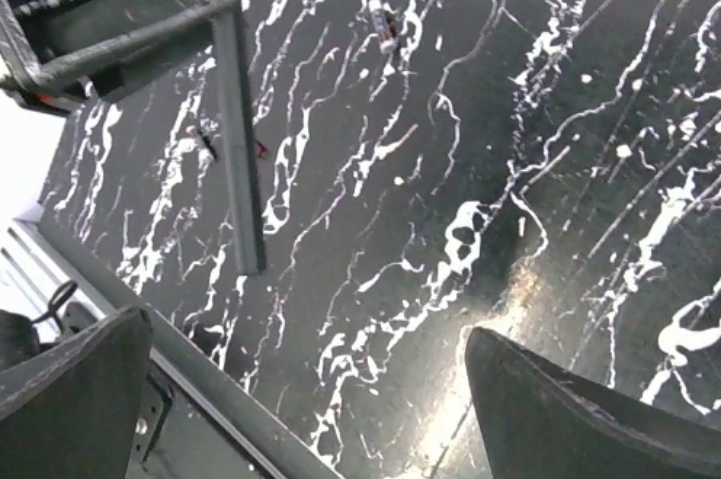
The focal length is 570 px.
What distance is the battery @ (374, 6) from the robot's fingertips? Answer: 336 millimetres
